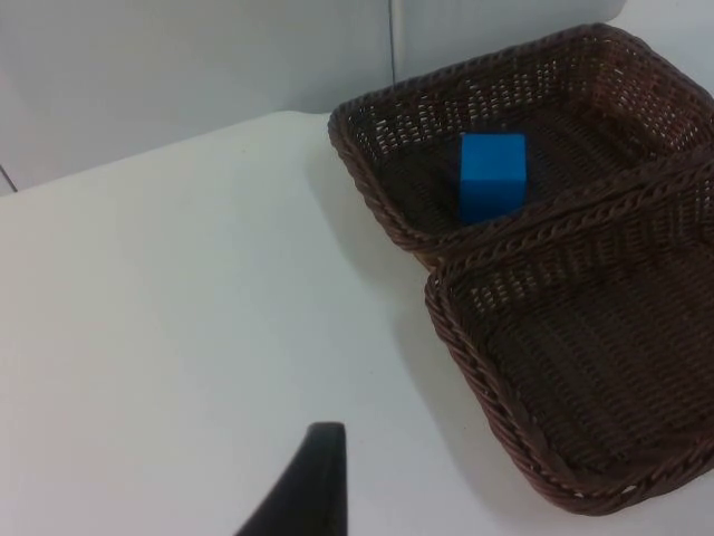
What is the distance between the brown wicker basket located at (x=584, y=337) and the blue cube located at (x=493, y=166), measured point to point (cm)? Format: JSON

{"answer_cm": 14.5}

